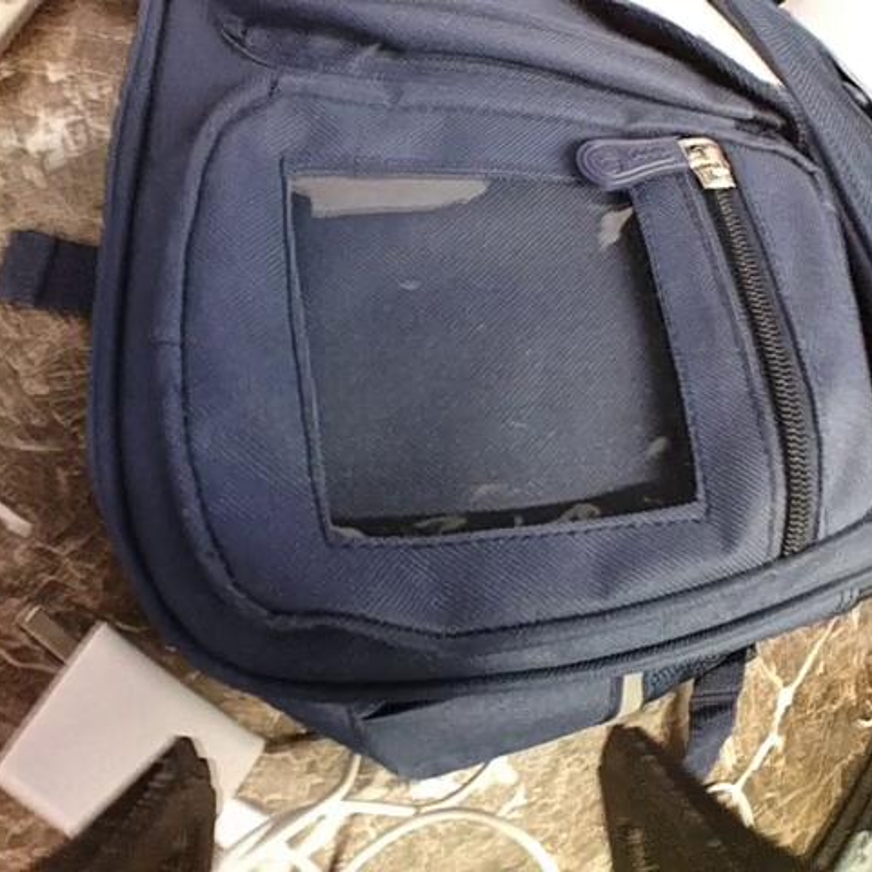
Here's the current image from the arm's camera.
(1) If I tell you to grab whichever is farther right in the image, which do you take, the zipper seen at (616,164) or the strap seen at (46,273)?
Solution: the zipper
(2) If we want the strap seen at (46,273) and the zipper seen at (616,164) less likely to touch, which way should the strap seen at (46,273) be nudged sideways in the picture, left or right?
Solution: left
